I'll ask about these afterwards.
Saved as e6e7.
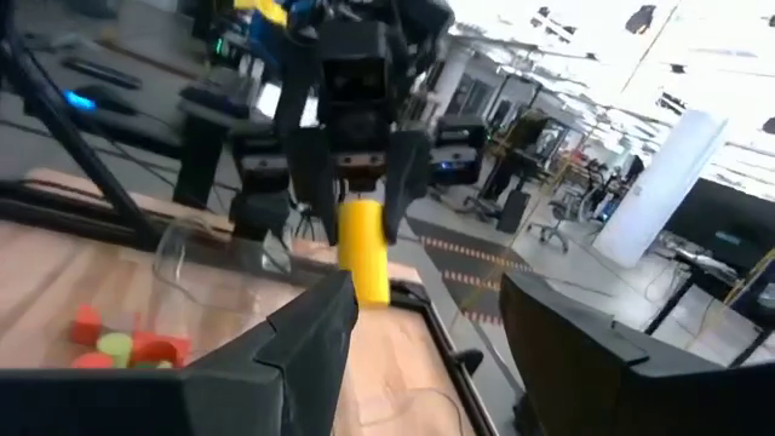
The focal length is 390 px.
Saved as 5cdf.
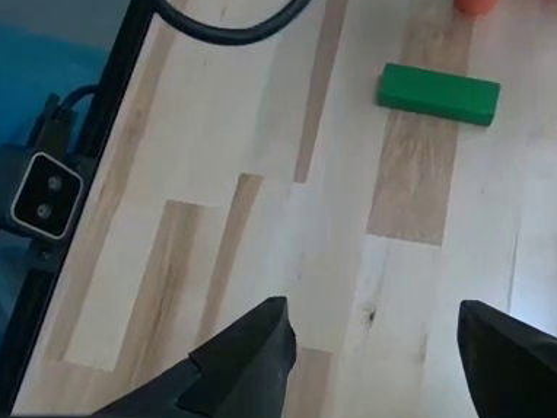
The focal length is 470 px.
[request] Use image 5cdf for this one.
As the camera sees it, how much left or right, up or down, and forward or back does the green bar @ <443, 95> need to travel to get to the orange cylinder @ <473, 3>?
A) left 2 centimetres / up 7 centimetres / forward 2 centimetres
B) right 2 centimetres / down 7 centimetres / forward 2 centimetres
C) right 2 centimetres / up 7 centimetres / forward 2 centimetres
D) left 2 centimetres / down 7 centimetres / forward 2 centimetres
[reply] C
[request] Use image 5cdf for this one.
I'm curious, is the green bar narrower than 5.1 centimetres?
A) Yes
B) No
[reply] A
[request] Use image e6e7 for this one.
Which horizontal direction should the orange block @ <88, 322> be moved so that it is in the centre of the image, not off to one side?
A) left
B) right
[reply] B
